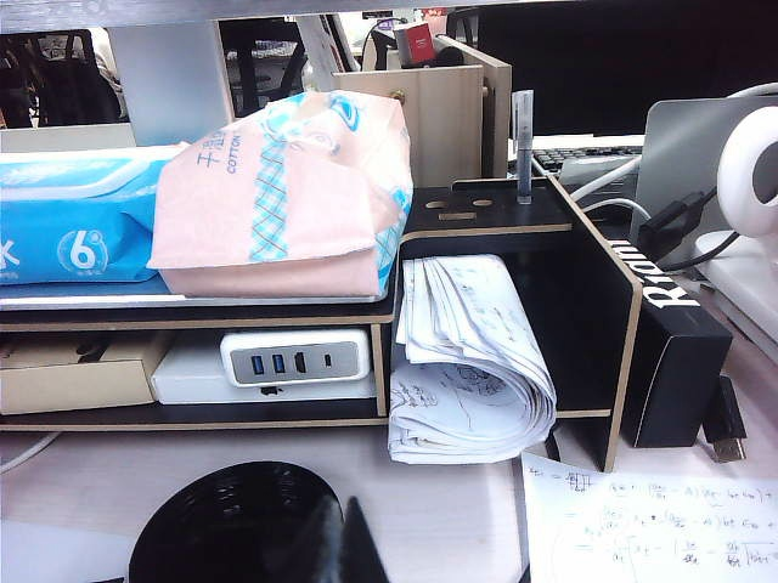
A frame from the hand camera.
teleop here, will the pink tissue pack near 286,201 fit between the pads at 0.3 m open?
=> Yes
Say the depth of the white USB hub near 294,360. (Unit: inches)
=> About 11.7 in
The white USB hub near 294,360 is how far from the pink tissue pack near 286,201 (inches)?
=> About 3.4 in
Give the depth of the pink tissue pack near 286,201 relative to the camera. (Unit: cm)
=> About 26.4 cm
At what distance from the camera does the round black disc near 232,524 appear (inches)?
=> About 11.8 in
